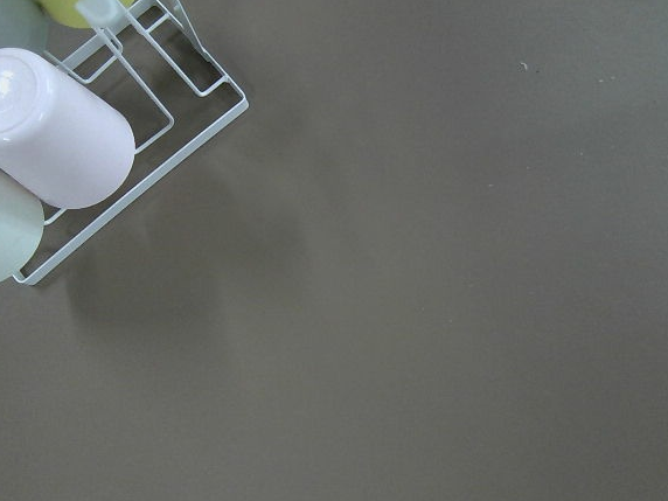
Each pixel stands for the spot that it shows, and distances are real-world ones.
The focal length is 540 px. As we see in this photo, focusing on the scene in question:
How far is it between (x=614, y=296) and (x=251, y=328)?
269mm

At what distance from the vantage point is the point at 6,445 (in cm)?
39.8

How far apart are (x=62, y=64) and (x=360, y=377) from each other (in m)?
0.330

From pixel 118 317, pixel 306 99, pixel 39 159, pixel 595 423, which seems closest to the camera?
pixel 39 159

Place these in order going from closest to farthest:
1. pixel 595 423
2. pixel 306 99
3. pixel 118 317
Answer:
pixel 595 423
pixel 118 317
pixel 306 99

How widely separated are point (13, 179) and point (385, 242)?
0.833ft

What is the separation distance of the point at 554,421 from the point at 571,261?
117 mm

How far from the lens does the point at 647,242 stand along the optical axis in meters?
0.410

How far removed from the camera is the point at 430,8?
1.500 ft

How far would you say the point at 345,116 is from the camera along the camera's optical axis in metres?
0.441

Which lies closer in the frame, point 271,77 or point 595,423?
point 595,423

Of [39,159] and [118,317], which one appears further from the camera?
[118,317]

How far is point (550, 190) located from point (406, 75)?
0.480 feet

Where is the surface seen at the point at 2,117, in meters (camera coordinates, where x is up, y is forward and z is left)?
(0.067, 0.271, 0.168)

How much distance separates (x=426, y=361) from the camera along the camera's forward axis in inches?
15.68

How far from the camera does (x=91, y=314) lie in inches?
16.35

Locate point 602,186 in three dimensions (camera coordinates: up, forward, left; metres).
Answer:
(0.049, 0.420, -0.205)

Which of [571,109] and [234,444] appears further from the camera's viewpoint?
[571,109]

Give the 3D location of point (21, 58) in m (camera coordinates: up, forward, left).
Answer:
(0.099, 0.276, 0.161)

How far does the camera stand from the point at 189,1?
0.469 metres

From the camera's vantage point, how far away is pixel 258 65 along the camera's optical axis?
453mm

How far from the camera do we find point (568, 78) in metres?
0.439

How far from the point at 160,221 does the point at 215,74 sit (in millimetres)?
132
